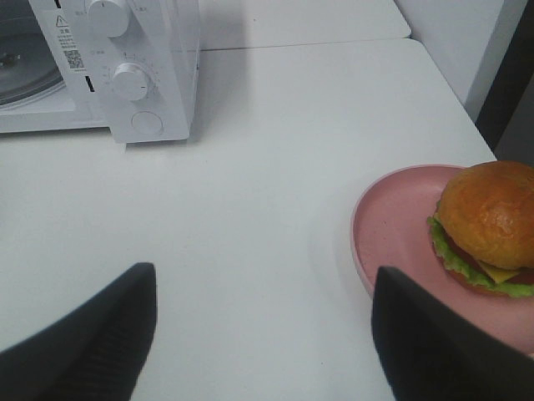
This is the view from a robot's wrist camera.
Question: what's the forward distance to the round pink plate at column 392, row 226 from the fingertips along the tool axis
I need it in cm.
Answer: 27.8

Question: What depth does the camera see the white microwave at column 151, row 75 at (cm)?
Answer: 44.8

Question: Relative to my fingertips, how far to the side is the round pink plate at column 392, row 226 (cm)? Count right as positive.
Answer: 13.3

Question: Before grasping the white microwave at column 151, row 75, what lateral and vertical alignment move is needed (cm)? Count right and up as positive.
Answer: -11.6, 2.3

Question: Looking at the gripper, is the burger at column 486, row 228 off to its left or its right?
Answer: right

